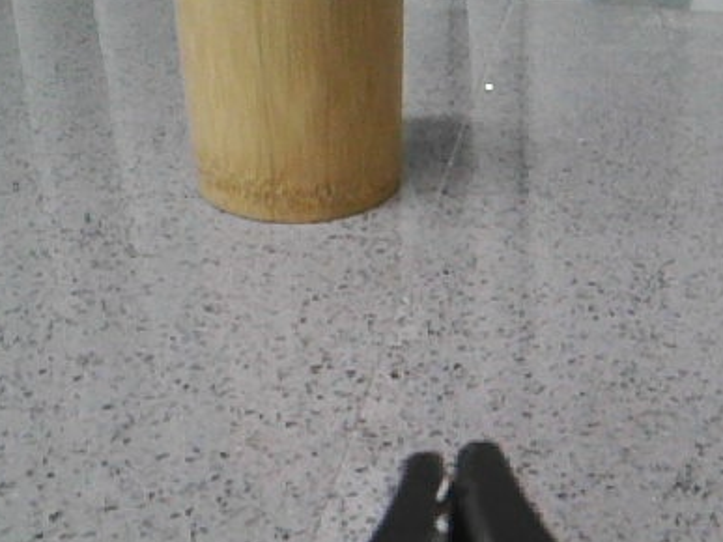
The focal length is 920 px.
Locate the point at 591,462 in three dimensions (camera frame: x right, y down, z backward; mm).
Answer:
(56, 47, -223)

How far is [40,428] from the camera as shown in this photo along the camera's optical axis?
0.778 feet

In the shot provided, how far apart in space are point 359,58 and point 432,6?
0.317 meters

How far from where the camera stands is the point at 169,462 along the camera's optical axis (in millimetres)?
225

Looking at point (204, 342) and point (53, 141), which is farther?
point (53, 141)

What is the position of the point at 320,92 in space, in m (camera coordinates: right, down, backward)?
(-0.013, -0.059, -0.307)

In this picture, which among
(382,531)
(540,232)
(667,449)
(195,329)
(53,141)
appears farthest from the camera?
(53,141)

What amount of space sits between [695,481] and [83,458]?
0.146 m

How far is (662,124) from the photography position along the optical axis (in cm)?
42.6

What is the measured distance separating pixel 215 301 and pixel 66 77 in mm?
232

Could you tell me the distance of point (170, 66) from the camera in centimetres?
49.0

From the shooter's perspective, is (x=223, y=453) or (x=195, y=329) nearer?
(x=223, y=453)

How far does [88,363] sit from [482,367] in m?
0.108

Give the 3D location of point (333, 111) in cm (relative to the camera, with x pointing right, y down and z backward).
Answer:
(-0.9, -5.4, -31.2)

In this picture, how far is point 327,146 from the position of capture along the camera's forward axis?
0.318 m

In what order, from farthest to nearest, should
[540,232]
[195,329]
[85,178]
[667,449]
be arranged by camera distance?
[85,178]
[540,232]
[195,329]
[667,449]

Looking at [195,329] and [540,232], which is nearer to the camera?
[195,329]

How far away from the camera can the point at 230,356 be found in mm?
262

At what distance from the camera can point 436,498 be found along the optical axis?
0.323ft

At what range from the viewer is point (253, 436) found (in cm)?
23.3

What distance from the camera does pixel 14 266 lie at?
1.005ft

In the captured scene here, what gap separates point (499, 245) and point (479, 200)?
0.036m

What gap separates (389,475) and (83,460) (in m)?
0.073
